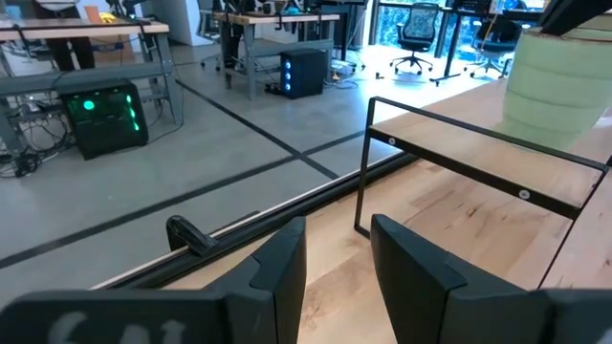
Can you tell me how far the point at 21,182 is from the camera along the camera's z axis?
2092mm

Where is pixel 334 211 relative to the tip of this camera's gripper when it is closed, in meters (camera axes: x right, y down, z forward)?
(0.027, 0.035, 0.349)

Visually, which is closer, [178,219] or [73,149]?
[178,219]

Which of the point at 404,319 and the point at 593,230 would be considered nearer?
the point at 404,319

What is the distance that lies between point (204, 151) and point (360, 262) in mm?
2361

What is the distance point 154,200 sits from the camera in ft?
6.356

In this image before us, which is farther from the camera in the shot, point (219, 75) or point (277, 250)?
point (219, 75)

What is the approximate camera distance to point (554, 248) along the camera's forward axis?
398mm

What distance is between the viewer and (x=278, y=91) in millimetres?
3899

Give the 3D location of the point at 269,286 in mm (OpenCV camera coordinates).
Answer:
(-8, 21, 60)

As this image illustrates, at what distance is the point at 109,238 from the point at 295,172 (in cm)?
120.2

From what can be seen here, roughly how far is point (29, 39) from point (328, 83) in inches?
125.07

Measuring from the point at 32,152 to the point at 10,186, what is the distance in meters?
0.425

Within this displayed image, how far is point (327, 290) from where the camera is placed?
1.110 feet

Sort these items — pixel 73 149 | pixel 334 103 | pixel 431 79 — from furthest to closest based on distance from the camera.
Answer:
pixel 431 79 → pixel 334 103 → pixel 73 149

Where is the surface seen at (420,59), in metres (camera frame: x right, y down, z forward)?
(1.792, -1.861, 4.976)

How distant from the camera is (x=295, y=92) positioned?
3689mm

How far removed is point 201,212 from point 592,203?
1744 mm

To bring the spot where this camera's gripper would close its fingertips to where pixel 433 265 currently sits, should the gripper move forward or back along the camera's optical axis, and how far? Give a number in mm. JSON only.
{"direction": "back", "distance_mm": 42}

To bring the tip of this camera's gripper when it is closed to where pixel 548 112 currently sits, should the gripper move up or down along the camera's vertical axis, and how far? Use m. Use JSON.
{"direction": "up", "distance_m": 0.073}

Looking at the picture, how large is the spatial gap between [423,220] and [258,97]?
11.673 feet

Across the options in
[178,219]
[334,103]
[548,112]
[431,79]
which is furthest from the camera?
[431,79]

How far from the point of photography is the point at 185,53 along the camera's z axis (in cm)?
560.7

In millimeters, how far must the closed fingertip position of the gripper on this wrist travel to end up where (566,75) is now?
254

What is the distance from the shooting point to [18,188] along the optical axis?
2.024 metres

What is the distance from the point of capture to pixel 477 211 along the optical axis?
46.4 cm

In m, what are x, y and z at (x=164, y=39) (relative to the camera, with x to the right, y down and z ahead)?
(-1.239, -1.162, 2.639)
